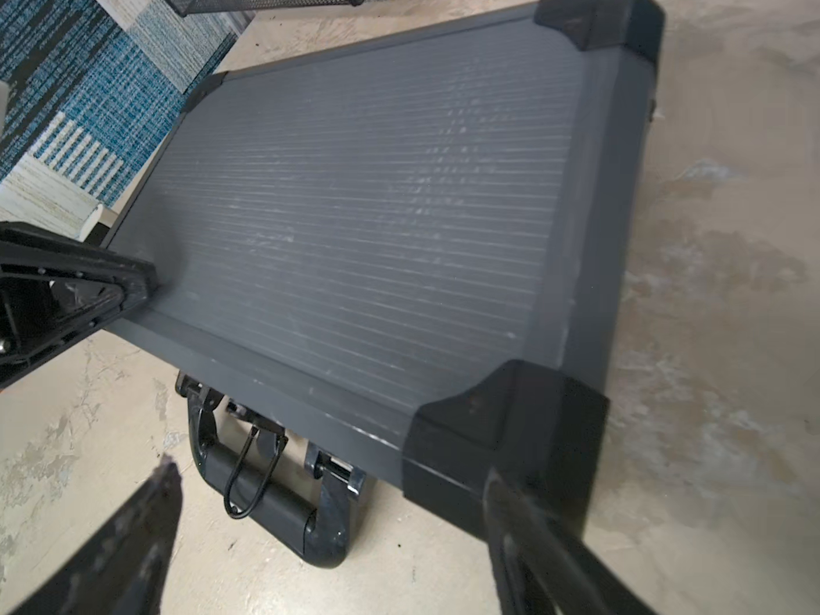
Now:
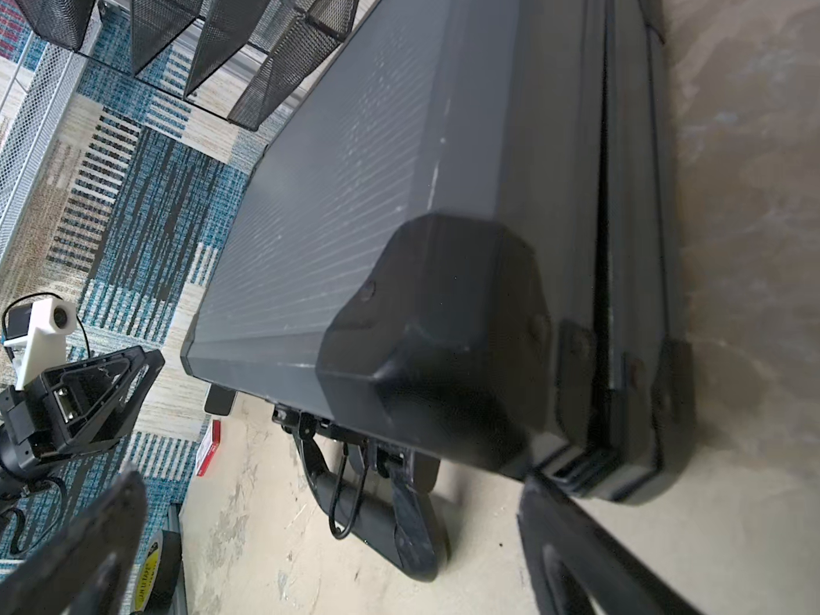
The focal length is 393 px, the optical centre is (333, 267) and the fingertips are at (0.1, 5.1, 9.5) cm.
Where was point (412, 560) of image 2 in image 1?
[319, 551]
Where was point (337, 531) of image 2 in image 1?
[232, 511]
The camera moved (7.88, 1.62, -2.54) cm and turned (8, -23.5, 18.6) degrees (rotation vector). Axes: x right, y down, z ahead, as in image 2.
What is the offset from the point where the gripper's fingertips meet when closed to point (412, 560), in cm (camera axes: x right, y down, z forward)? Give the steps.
In image 1: (319, 551)
Lens distortion: small
Corrected for the turn = (319, 551) rotated by (-8, 23.5, -18.6) degrees = (628, 650)
Disparity in x = 628 − 412 = 216 px
Pixels from centre = 628 − 333 = 295 px
Depth = (focal length × move right − pixels from centre × move ahead) ÷ disparity = (393 × 7.88 − 295 × (-2.54)) ÷ 216 = (3096.84 − (-749.3)) ÷ 216 = 3846.14 ÷ 216 = 17.8 cm
Right of the camera ≈ 3.6 cm
Down from the camera ≈ 12.4 cm
Offset = (right, down, depth) − fingertips = (3.6, 12.4, 17.8) − (0.1, 5.1, 9.5) = (3.5, 7.3, 8.3) cm
Is that point where the fingertips would close? no
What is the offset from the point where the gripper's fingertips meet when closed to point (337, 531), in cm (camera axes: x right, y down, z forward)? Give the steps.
In image 1: (232, 511)
Lens distortion: small
Corrected for the turn = (232, 511) rotated by (-8, 23.5, -18.6) degrees = (496, 596)
Disparity in x = 496 − 337 = 159 px
Pixels from centre = 496 − 333 = 163 px
Depth = (focal length × move right − pixels from centre × move ahead) ÷ disparity = (393 × 7.88 − 163 × (-2.54)) ÷ 159 = (3096.84 − (-414.02)) ÷ 159 = 3510.86 ÷ 159 = 22.1 cm
Right of the camera ≈ 0.2 cm
Down from the camera ≈ 13.9 cm
Offset = (right, down, depth) − fingertips = (0.2, 13.9, 22.1) − (0.1, 5.1, 9.5) = (0.1, 8.8, 12.6) cm
Is that point where the fingertips would close? no
